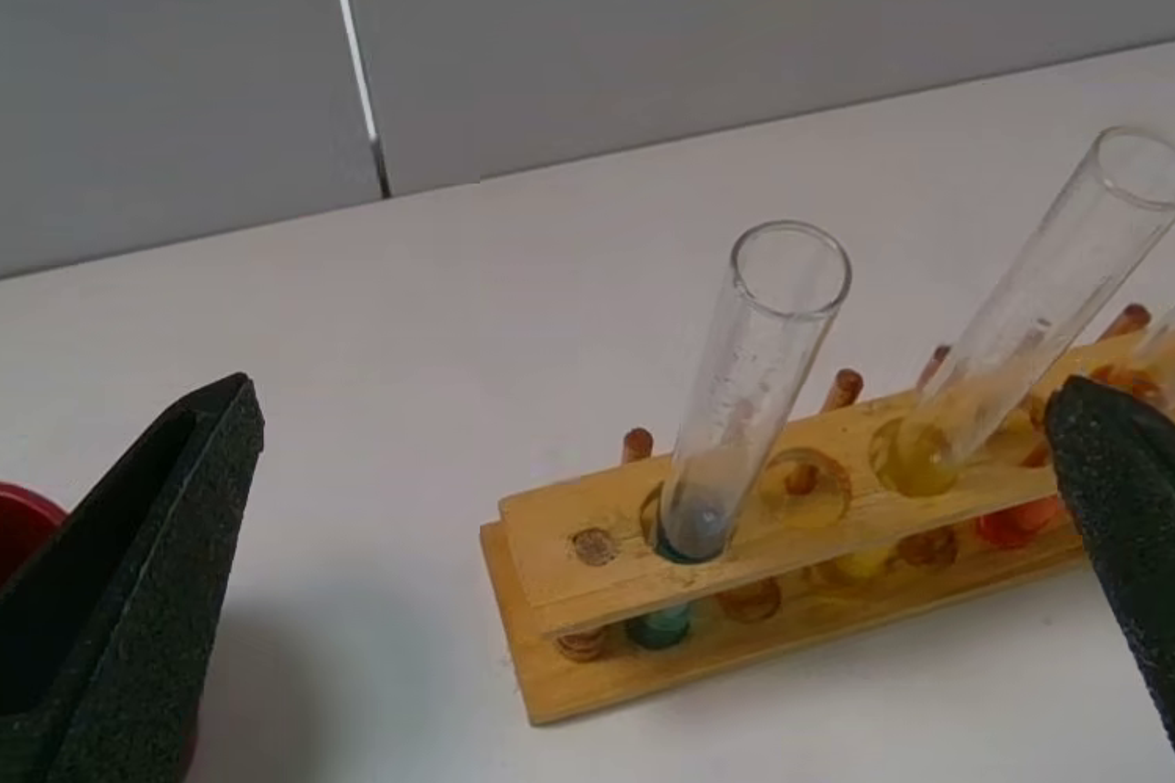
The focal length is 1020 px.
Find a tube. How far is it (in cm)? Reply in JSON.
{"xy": [1134, 182], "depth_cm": 17.1}
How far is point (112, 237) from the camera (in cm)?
39.0
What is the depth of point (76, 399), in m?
0.364
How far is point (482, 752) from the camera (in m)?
0.303
